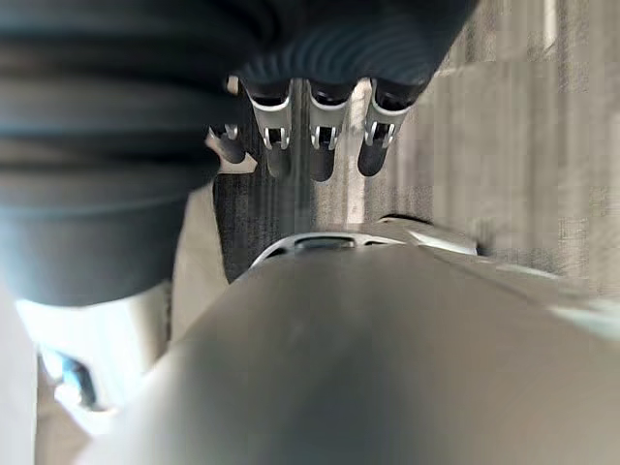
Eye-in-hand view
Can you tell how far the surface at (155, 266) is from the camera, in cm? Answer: 9.6 cm
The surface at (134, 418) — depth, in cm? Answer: 7.8 cm
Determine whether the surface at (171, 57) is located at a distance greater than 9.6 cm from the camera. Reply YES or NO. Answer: NO
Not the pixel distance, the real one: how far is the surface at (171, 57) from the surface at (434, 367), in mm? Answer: 99 mm
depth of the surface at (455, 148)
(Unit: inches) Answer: 24.1 in
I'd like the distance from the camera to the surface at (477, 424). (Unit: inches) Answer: 2.8 in
